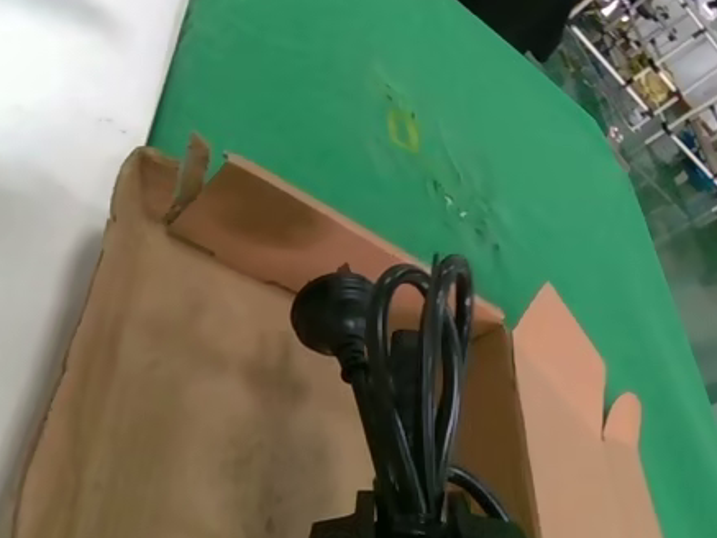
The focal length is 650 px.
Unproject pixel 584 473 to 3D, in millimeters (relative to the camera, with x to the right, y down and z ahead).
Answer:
(139, 126, 389)

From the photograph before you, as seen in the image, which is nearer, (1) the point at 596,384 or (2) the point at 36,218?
(2) the point at 36,218

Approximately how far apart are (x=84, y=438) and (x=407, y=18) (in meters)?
0.500

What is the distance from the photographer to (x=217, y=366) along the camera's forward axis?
270 millimetres

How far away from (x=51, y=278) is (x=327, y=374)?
5.06 inches

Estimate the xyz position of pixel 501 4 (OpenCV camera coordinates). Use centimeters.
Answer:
(42.4, -78.7, 191.1)

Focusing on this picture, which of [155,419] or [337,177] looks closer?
[155,419]

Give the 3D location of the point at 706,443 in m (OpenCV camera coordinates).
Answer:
(0.317, 0.159, 0.574)

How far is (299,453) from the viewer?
0.908 feet

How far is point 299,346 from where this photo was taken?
30.6cm

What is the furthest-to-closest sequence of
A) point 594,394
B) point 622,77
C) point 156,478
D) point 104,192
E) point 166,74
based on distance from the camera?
point 622,77
point 594,394
point 166,74
point 104,192
point 156,478

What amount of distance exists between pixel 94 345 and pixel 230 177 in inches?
3.42

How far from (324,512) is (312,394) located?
5.3 cm

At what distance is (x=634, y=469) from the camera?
0.468m

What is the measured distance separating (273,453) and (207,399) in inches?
1.43

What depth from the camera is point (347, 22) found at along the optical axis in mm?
513

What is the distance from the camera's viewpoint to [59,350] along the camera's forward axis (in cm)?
23.7

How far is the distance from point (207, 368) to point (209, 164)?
0.084m

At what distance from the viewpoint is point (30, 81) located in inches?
11.34

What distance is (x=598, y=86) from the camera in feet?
14.179

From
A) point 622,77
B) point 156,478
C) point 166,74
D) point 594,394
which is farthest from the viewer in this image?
point 622,77

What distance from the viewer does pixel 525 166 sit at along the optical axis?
60.9 centimetres
